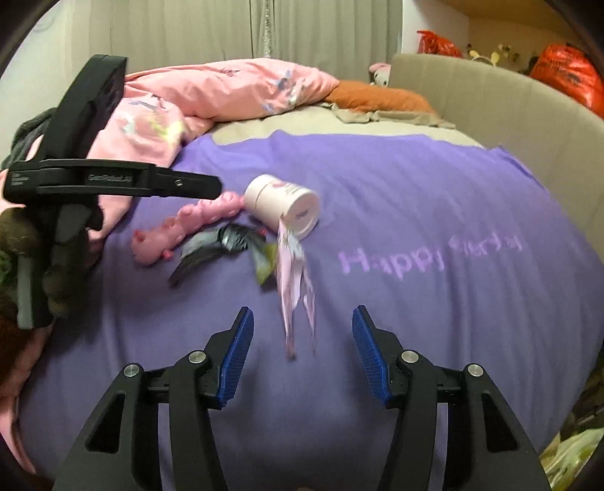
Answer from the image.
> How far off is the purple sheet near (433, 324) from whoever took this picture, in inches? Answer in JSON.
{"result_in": 5.8}
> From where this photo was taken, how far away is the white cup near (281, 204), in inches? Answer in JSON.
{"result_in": 8.2}
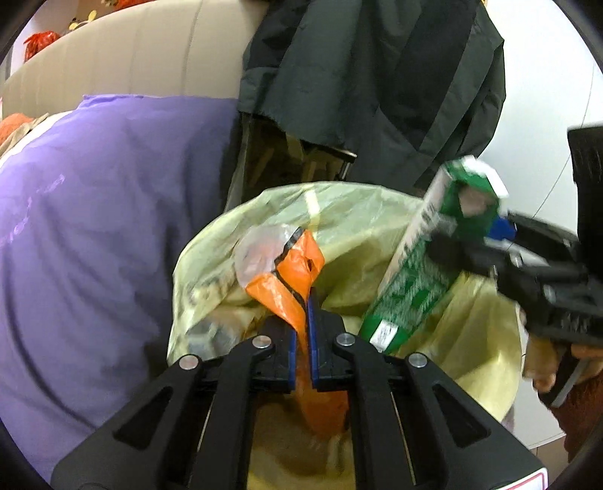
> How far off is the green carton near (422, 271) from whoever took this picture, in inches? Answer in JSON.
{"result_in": 4.4}
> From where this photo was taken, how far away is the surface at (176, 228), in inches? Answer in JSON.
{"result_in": 7.7}
